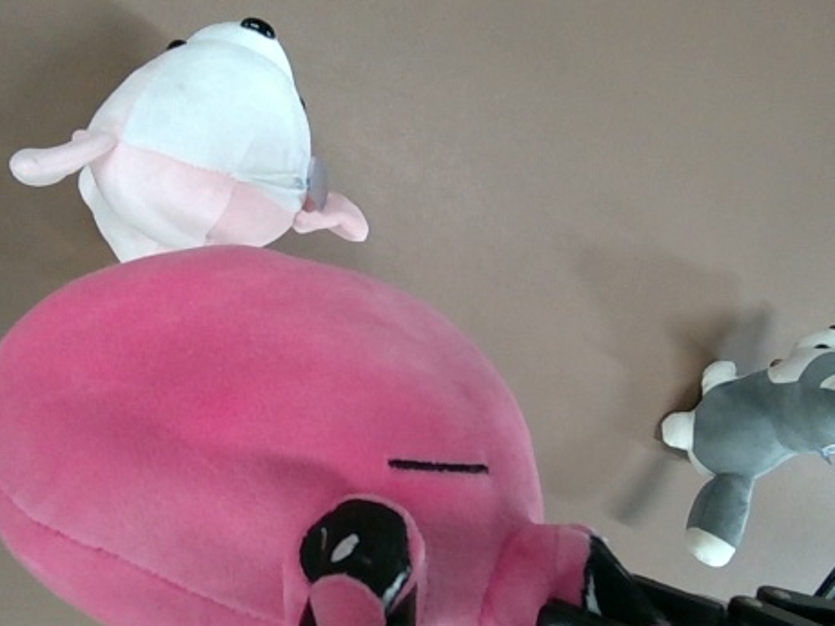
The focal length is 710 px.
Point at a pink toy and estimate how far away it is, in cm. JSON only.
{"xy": [189, 407], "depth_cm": 18.6}
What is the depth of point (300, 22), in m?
0.450
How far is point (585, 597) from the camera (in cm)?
17.3
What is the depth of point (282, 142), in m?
0.317
